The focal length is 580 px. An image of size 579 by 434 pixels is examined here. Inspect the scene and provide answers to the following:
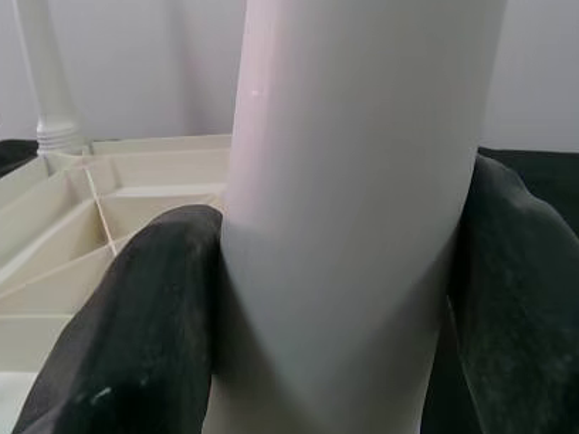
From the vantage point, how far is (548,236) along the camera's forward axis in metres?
0.068

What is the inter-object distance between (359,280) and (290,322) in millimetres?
11

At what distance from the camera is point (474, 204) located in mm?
77

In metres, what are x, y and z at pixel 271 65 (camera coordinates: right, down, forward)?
(-0.002, -0.019, 0.071)

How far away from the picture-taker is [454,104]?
70 millimetres

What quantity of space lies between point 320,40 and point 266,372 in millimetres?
44

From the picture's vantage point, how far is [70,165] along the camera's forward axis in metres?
0.516

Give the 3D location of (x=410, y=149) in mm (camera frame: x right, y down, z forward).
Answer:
(15, -8, 70)

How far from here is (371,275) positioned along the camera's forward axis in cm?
7.3

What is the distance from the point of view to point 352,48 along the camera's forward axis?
67 mm

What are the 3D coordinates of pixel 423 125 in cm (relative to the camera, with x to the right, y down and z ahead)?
(1.6, -1.1, 6.9)

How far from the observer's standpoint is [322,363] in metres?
0.077

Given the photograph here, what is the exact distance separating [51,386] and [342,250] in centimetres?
3.6

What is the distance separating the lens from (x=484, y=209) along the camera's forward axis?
0.075 m

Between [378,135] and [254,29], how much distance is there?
0.071ft

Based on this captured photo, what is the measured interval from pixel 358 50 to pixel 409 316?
1.40 inches

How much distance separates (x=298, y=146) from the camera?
0.232 feet
